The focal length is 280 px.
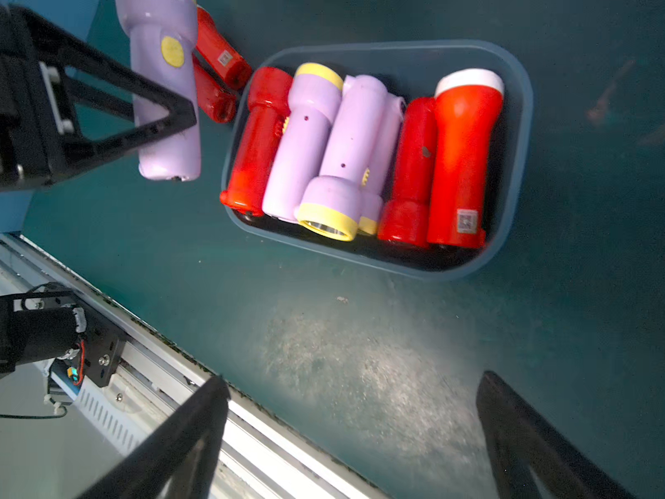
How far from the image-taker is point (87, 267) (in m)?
0.439

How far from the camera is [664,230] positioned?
19.1 centimetres

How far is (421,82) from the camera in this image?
0.231 meters

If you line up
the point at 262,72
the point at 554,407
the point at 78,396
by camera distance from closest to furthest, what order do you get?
the point at 554,407 → the point at 262,72 → the point at 78,396

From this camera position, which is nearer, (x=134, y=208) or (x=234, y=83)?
(x=234, y=83)

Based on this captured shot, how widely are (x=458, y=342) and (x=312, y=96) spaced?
0.740 ft

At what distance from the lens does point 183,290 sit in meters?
0.360

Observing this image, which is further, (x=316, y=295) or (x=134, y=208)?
(x=134, y=208)

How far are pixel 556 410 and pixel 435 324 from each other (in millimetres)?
99

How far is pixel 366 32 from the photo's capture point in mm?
298

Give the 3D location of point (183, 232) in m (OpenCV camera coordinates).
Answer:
(-0.194, -0.022, 0.372)

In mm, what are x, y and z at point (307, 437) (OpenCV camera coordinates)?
(-24, 169, 279)

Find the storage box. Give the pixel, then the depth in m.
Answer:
(521,129), 0.177 m

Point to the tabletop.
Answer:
[376, 345]

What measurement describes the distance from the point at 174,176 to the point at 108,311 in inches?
12.50

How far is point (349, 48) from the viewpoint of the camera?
228 mm

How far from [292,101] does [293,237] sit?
0.108m

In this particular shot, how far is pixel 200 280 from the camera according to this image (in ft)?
1.154

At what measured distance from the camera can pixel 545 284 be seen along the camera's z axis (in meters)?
0.216

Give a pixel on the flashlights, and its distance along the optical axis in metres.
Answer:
(461,151), 0.197 metres
